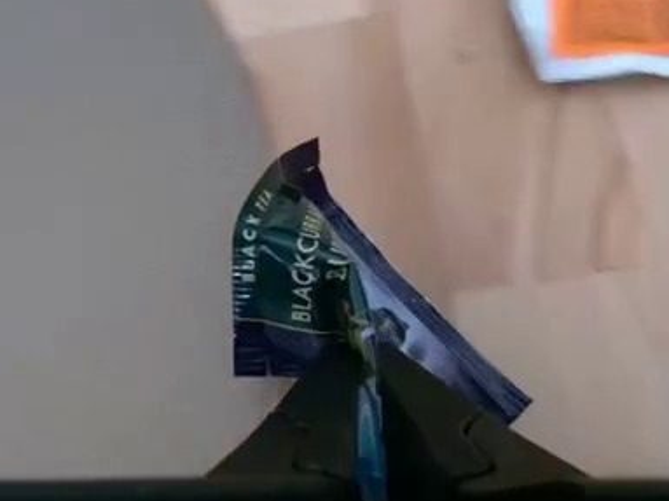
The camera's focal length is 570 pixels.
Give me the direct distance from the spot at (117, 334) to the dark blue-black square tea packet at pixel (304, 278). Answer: about 5.3 centimeters
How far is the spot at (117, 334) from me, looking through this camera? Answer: about 13.1 centimeters
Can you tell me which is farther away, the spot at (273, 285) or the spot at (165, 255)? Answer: the spot at (165, 255)
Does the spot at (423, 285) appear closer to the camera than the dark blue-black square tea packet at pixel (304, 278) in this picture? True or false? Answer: false
